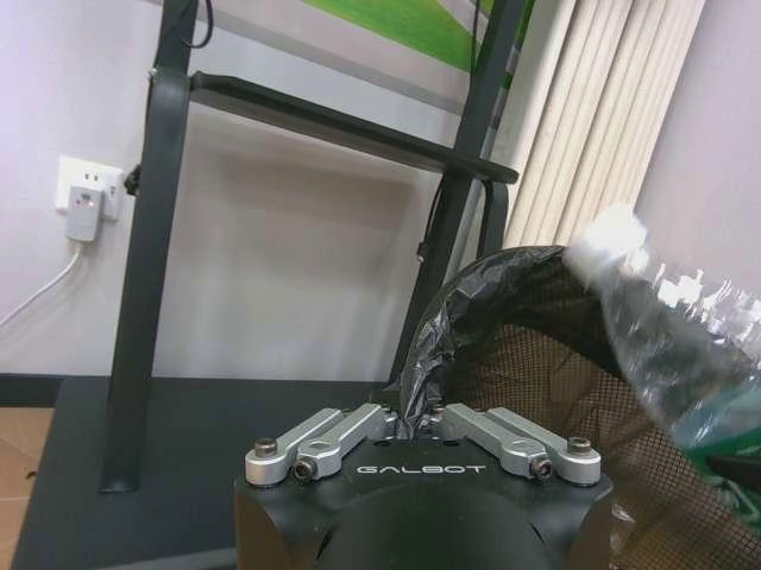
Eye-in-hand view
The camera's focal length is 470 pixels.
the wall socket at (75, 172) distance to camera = 0.733 metres
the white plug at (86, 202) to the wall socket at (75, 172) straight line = 0.052 metres
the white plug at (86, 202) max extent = 0.083 metres
